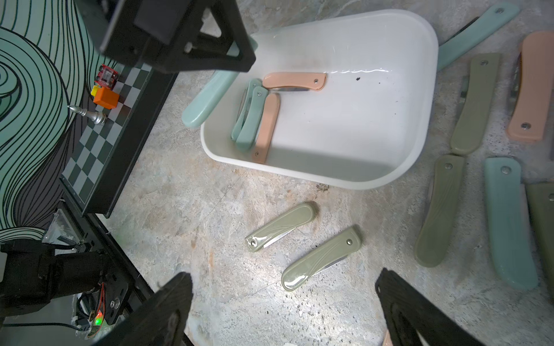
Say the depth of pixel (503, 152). 17.3 centimetres
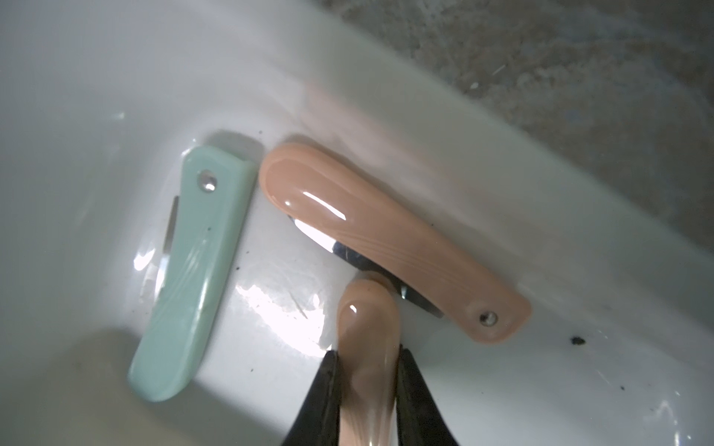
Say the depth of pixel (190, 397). 10.5 centimetres
